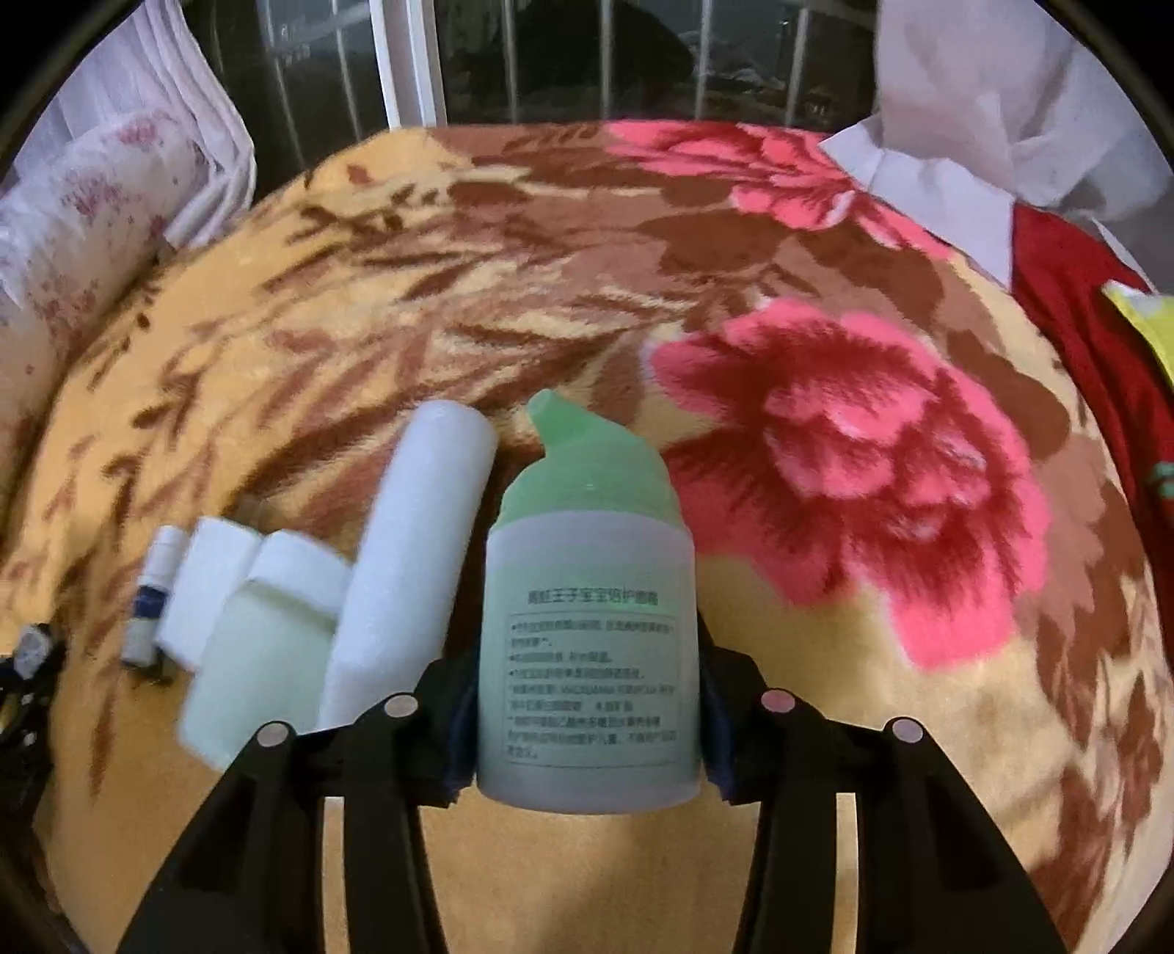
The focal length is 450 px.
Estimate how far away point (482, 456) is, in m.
0.13
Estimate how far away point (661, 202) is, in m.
0.24
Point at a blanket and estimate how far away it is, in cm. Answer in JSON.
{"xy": [899, 485], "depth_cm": 14.1}
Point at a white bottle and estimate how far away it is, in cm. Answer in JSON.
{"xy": [588, 634], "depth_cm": 7.4}
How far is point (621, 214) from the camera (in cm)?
23.5
